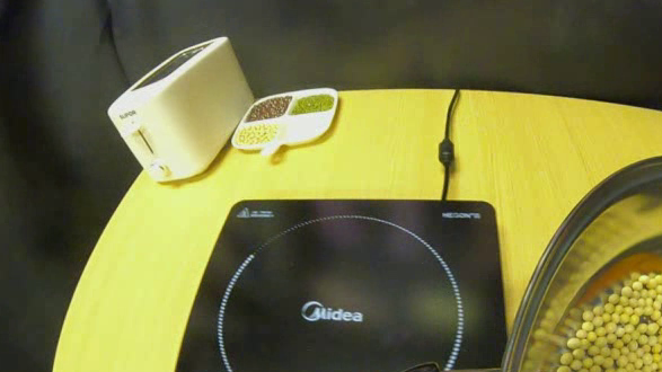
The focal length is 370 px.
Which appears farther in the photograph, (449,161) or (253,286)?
(449,161)

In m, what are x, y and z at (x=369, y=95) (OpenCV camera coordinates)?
(0.054, -0.168, 0.573)

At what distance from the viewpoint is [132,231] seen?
437 mm

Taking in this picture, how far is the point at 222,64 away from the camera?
505 mm

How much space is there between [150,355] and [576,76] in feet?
2.273

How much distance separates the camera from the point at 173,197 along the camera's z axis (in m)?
0.467

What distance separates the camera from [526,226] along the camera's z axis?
317 mm

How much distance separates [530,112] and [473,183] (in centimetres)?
20.2

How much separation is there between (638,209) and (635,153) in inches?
14.32

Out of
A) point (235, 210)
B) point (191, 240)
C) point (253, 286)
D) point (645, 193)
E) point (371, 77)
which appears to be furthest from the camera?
point (371, 77)

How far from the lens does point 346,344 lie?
8.64 inches

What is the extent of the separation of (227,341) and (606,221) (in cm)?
26.2

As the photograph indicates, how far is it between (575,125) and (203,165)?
522mm

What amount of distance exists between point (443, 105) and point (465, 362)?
1.400 feet

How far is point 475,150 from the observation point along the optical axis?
0.419m

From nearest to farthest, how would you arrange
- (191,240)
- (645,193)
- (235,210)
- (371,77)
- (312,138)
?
1. (645,193)
2. (235,210)
3. (191,240)
4. (312,138)
5. (371,77)

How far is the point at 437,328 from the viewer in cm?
21.4

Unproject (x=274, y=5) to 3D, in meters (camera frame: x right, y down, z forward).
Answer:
(-0.110, -0.317, 0.493)

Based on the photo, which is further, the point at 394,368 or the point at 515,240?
the point at 515,240

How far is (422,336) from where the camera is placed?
0.692ft

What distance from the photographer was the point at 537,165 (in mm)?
380

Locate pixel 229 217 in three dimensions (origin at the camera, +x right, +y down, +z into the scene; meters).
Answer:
(-0.101, 0.030, 0.345)

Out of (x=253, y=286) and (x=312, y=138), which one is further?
(x=312, y=138)
